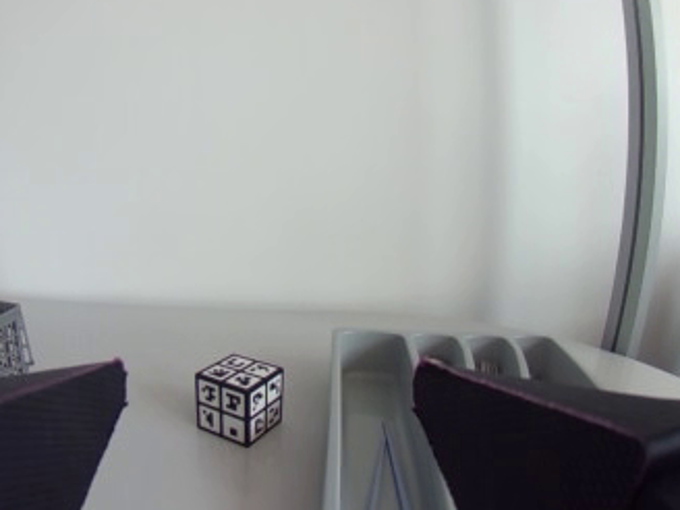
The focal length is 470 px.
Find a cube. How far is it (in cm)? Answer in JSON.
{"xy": [241, 382], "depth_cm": 40.7}
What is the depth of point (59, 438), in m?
0.078
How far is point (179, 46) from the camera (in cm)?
74.3
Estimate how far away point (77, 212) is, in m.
0.796
